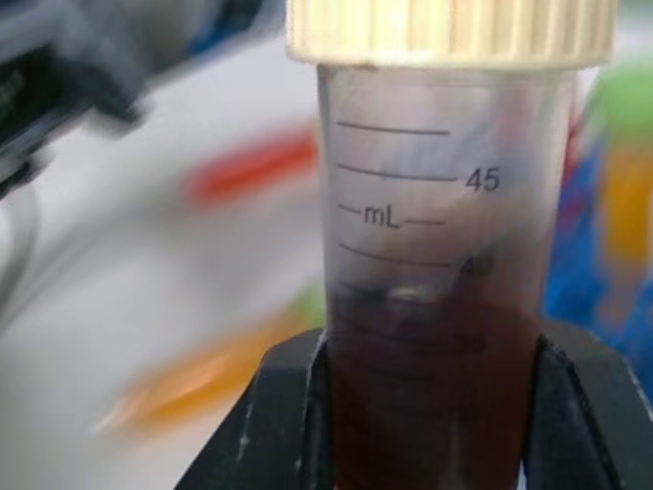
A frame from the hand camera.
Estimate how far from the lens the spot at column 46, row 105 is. 24.9 centimeters
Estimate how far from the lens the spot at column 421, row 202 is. 6.9 centimeters
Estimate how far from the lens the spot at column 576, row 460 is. 6.7 centimeters
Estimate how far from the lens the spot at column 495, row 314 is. 7.3 centimeters
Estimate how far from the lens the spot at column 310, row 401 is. 7.4 centimeters
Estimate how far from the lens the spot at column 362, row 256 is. 7.4 centimeters
